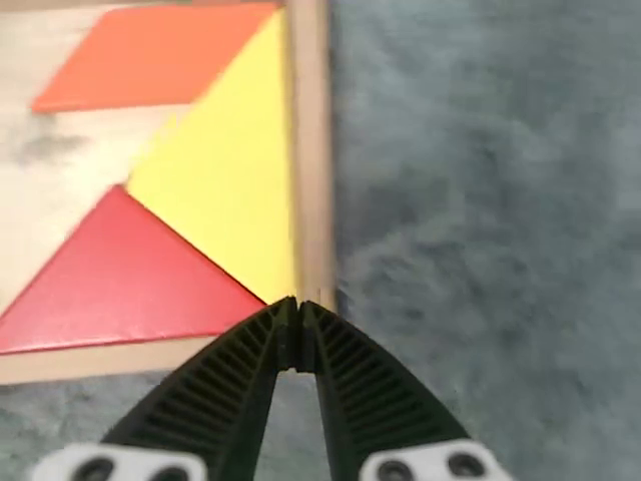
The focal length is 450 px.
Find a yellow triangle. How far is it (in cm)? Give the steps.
Location: (214, 175)
Edges: (140, 160), (288, 155)
Span in the image = sqrt((288 - 140)^2 + (160 - 155)^2) = 148 px
Actual span: about 4.5 cm
Distance = focal length * actual span / span in the image = 450 * 4.5 / 148 = 13.7 cm
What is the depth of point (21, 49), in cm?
13.6
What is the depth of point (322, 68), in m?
0.140
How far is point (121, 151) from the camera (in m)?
0.141
